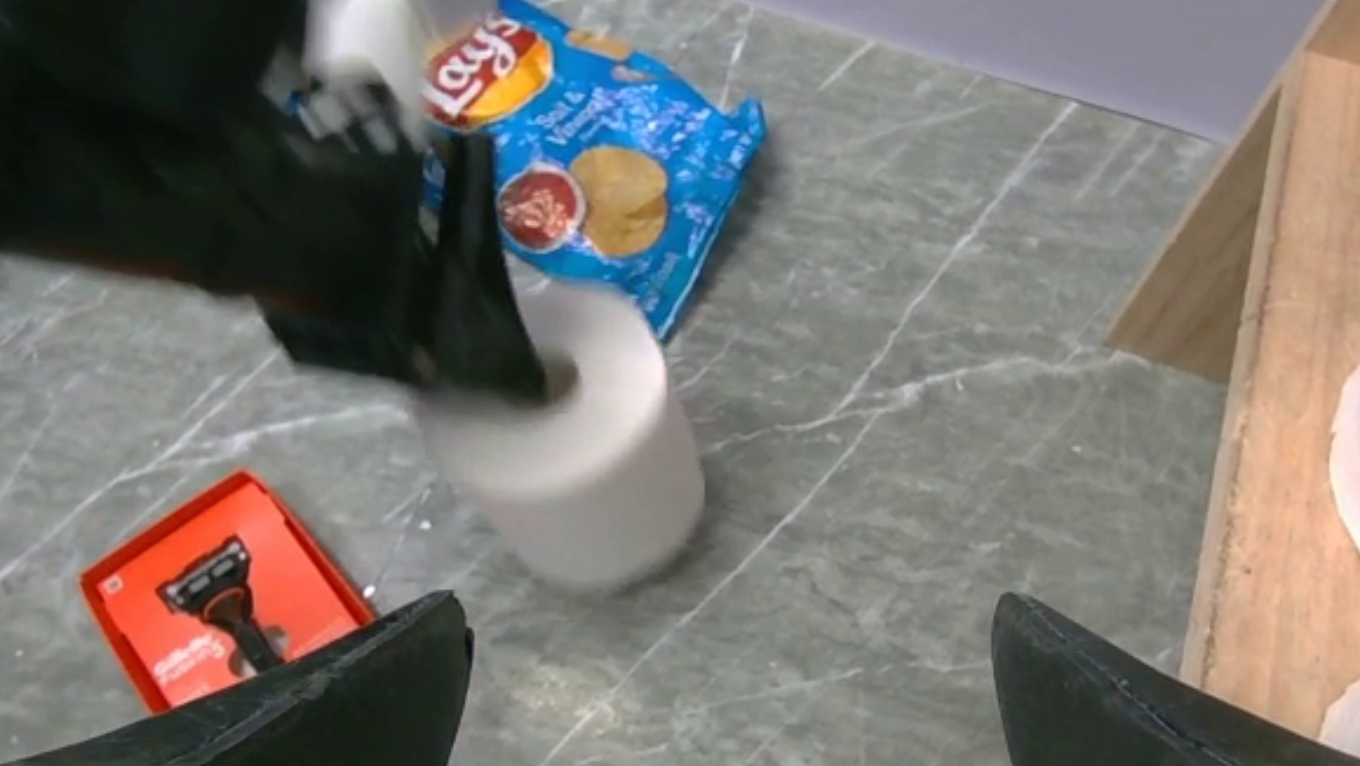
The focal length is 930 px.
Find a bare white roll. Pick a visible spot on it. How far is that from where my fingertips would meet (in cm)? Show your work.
Where the fingertips would meet: pixel (726, 617), depth ≈ 14.9 cm
Bare white roll: pixel (588, 482), depth ≈ 39.2 cm
Ahead = object depth − fingertip depth = 39.2 − 14.9 = 24.3 cm
Right of the fingertips ≈ -6.7 cm
Down from the fingertips ≈ -2.7 cm
Distance = √(ahead² + right² + down²) = √(24.3² + (-6.7)² + (-2.7)²) = 25.4 cm
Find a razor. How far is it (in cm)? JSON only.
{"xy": [212, 590], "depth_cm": 46.5}
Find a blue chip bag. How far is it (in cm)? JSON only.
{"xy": [618, 168], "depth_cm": 56.8}
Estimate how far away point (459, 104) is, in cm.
56.8
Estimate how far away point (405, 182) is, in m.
0.312
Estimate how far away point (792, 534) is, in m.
0.506
